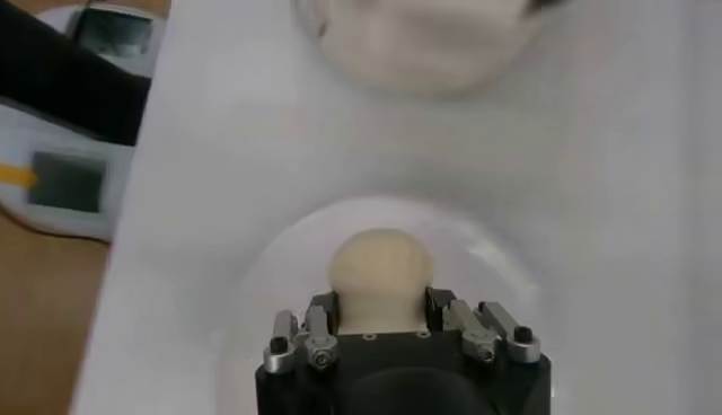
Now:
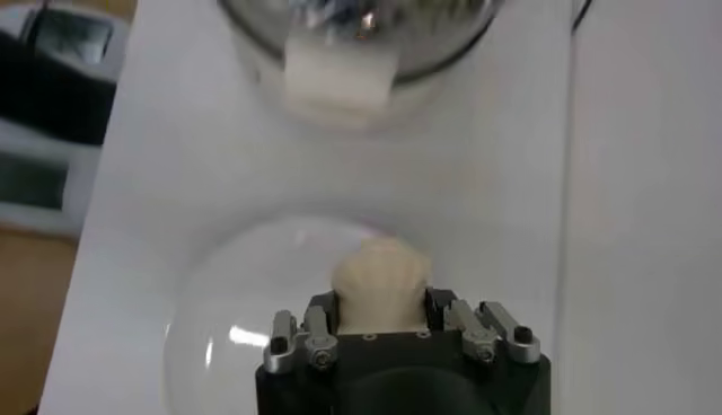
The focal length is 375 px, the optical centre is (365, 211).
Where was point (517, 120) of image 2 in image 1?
[626, 80]
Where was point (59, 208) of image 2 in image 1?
[96, 211]
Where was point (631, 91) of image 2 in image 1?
out of view
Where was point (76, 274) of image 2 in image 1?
[112, 266]
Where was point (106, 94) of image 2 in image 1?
[142, 89]
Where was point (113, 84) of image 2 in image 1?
[150, 76]
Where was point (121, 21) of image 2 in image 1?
[158, 19]
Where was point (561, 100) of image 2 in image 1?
[680, 56]
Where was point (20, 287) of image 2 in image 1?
[59, 293]
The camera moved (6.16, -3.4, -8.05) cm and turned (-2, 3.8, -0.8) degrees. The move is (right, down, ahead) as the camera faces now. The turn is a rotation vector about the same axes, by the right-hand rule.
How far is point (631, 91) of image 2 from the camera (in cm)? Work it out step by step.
Same point in image 1: out of view, so can't triangulate
Depth: about 45.3 cm
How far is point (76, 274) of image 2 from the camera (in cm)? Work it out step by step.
Same point in image 1: (112, 266)
Lens distortion: small
With the camera's turn undone = (112, 266) rotated by (2, -3.8, 0.8) degrees = (75, 251)
Parallax in y = 251 - 274 = -23 px
Pixels from centre = 251 - 211 = 40 px
Depth = (focal length * move down - pixels from centre * move ahead) / parallax = (375 * (-3.4) - 40 * (-8.05)) / (-23) = (-1275 - (-322)) / (-23) = -953 / (-23) = 41.4 cm
